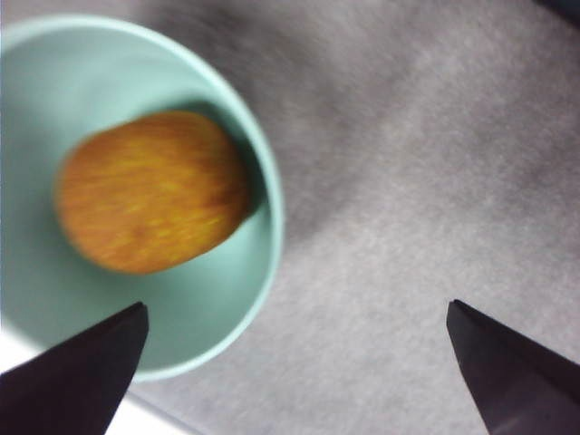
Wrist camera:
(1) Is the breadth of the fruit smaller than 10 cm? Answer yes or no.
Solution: Yes
